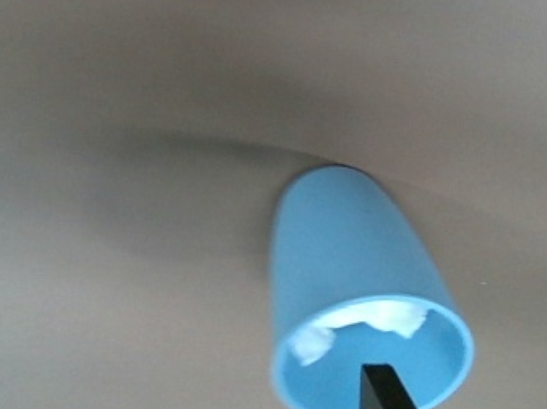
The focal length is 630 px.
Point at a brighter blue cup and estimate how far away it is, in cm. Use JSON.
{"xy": [361, 296], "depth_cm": 22.2}
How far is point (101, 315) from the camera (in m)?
0.376
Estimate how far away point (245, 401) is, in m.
0.423
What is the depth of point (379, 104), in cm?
30.2
